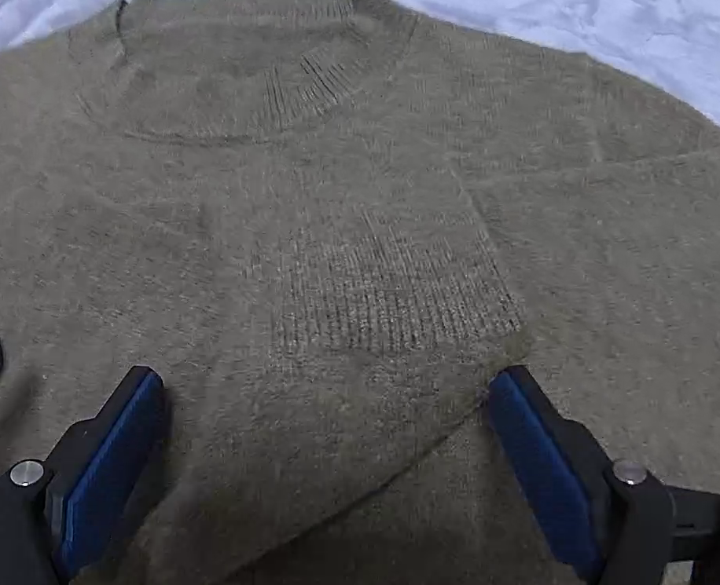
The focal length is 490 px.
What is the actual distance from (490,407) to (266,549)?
71 mm

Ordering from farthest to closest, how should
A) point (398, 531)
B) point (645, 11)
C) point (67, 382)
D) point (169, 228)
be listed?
point (645, 11), point (169, 228), point (67, 382), point (398, 531)

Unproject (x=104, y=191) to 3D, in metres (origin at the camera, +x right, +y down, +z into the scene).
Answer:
(-0.101, -0.039, 0.170)

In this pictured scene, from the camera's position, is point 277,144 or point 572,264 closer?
point 572,264

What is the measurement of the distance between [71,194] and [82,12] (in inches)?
5.58

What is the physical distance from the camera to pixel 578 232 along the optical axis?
15.0 cm

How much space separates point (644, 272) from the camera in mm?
144

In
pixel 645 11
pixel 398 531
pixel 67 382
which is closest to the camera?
pixel 398 531

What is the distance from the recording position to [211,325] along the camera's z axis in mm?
148

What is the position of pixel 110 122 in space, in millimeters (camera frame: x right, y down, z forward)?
(-108, -73, 181)

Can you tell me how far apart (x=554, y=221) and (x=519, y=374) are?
0.063m

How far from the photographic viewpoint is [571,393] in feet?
0.437

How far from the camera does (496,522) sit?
4.75 inches

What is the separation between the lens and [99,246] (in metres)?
0.163

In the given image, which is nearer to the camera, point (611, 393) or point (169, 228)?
point (611, 393)

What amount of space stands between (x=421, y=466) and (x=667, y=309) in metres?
0.095

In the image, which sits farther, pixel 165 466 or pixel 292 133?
pixel 292 133

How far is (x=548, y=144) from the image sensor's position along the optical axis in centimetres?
16.4

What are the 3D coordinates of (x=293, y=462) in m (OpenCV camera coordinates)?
(-0.017, 0.047, 0.125)

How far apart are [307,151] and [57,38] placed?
17.6 cm

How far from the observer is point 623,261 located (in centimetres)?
14.6

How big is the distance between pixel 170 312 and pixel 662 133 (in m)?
0.197

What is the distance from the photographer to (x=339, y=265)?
0.151 metres
